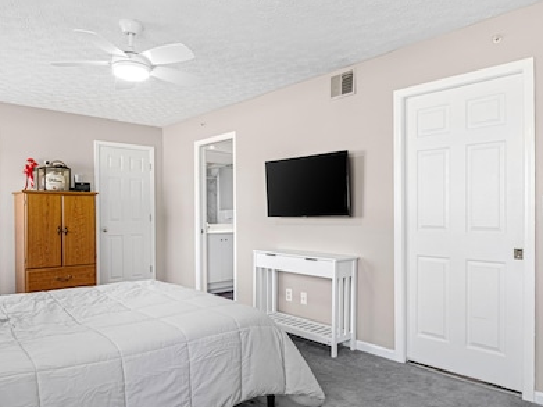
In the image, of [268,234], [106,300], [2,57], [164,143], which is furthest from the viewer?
[164,143]

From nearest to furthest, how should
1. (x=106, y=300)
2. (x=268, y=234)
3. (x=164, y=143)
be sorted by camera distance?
1. (x=106, y=300)
2. (x=268, y=234)
3. (x=164, y=143)

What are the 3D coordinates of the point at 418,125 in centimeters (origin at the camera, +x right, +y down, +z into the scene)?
(116, -61, 333)

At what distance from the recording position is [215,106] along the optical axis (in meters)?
5.06

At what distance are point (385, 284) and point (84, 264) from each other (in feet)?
11.2

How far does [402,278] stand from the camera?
3361 millimetres

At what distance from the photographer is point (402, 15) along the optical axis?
2840 mm

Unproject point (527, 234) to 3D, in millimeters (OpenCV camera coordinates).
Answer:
(1644, 199, 2702)

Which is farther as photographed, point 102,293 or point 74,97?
point 74,97

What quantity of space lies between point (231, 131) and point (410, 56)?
234 cm

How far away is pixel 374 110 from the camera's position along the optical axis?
3.59m

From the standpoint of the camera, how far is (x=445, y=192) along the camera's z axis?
3168 millimetres

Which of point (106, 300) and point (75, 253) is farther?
point (75, 253)

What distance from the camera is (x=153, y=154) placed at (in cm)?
606

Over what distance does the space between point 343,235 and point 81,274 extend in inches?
122

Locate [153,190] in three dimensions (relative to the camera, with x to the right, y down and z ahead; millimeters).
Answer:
(-1736, -179, 6056)

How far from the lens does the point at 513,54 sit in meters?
2.80

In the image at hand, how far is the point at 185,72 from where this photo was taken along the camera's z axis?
3.83 meters

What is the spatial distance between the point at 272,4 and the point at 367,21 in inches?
27.4

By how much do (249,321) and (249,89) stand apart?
2.76 metres

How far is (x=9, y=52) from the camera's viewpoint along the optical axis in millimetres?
3314

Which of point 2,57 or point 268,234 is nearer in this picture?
point 2,57

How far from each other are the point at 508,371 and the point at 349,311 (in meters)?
1.30
